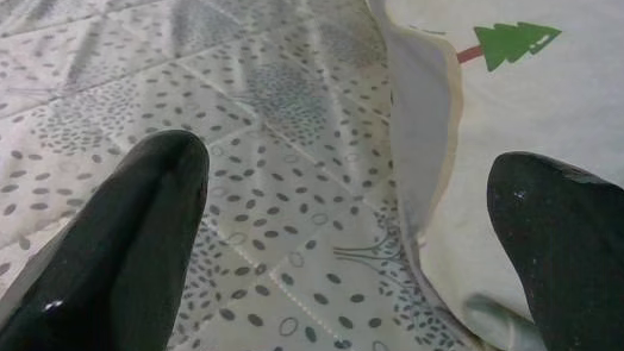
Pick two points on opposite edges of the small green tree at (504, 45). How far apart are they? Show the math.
Physical size ~ 5.8 cm
Opposite edges: (459, 53), (555, 37)
Apparent size = sqrt((555 - 459)**2 + (53 - 37)**2) = 97 px
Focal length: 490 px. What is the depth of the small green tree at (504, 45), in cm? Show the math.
Depth = focal length * physical size / apparent size = 490 * 5.8 / 97 = 29.3 cm
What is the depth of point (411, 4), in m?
0.398
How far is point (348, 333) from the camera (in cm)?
26.0
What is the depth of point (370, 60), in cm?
50.9
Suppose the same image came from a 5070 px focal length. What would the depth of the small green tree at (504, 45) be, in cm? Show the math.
Depth = focal length * physical size / apparent size = 5070 * 5.8 / 97 = 303.2 cm
